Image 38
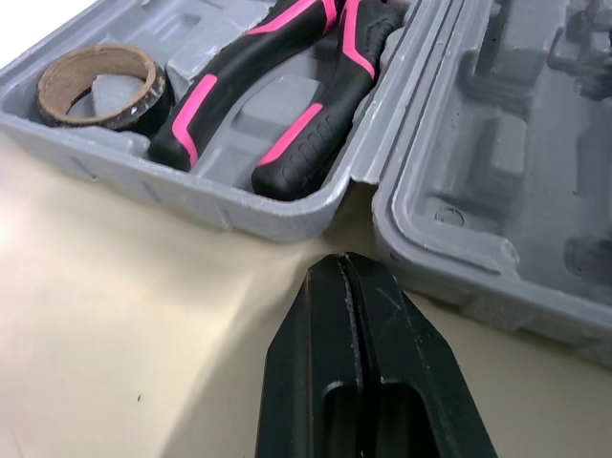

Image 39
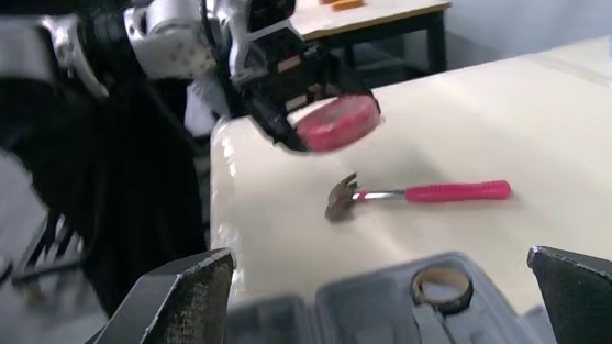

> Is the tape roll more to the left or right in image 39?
right
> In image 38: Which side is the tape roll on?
left
